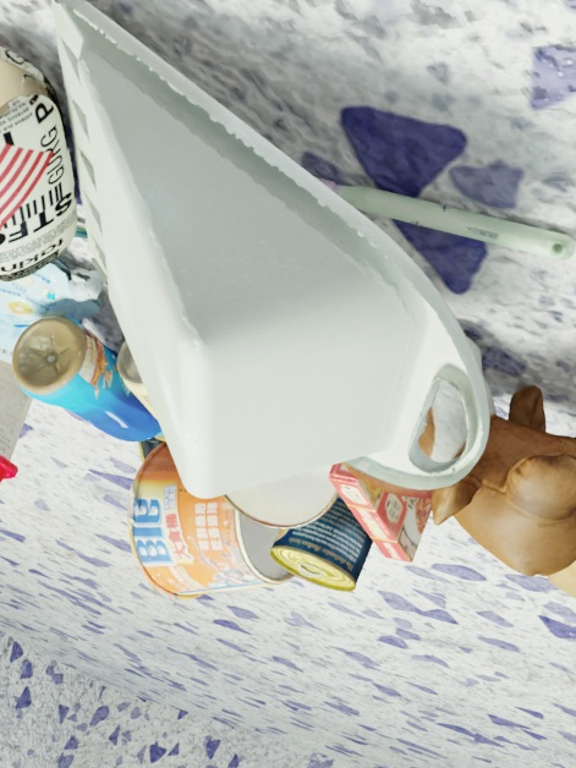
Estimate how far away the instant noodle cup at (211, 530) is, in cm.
100.2
